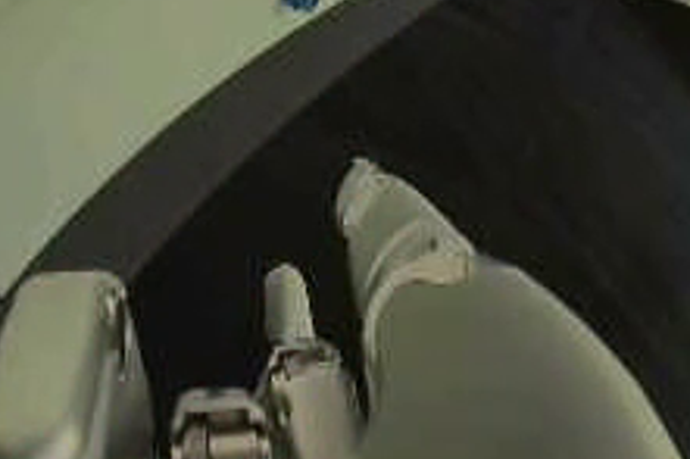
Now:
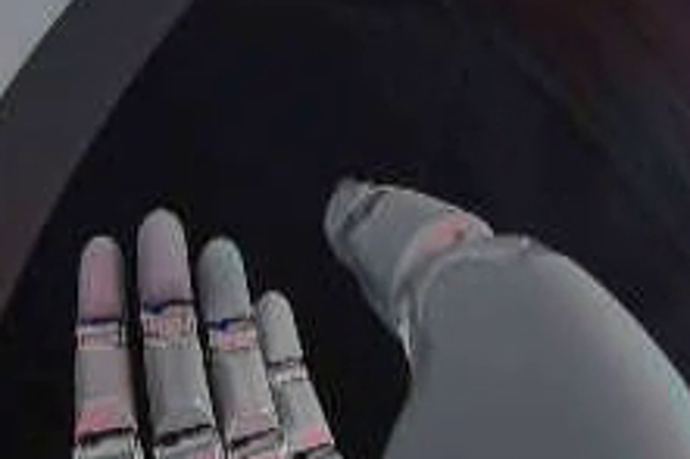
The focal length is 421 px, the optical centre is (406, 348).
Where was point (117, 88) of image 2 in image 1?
[195, 203]
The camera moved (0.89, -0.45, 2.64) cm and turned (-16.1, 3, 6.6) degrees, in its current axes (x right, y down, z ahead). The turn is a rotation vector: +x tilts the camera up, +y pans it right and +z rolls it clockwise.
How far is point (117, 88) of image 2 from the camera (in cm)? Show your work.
Same point in image 1: (195, 203)
Lens distortion: too large to triangulate
Depth ≈ 25.2 cm
